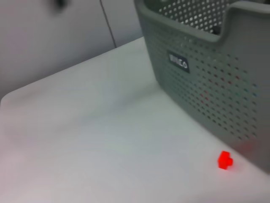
the red block near (224, 161) range from camera (metres): 0.302
the spot at pixel (229, 172) range from camera (metres): 0.303
the spot at pixel (243, 146) range from camera (metres): 0.293
the spot at pixel (201, 165) range from camera (metres): 0.321
the spot at pixel (39, 43) range from camera (metres): 0.654
